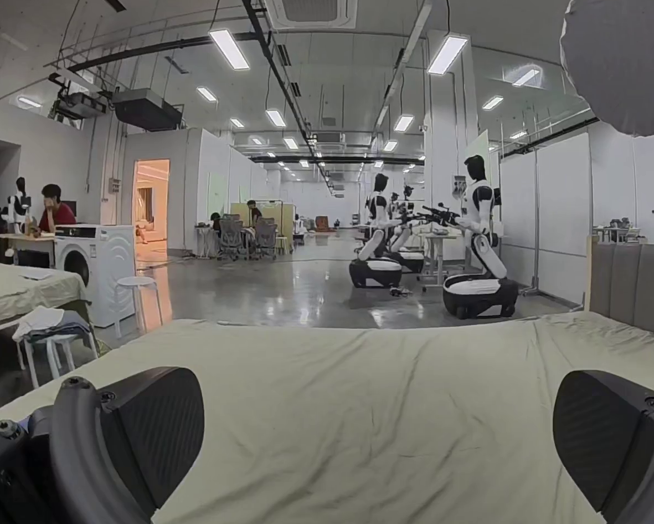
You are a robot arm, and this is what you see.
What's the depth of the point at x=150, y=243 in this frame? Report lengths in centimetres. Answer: ~770.3 centimetres
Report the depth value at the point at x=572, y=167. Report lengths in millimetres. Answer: ~2417 millimetres
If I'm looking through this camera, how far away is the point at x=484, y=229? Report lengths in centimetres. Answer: ~259.1 centimetres
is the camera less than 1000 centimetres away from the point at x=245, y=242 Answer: yes
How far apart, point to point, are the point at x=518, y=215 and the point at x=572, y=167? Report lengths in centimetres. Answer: ~136.3 centimetres
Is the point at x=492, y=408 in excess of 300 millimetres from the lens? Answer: yes
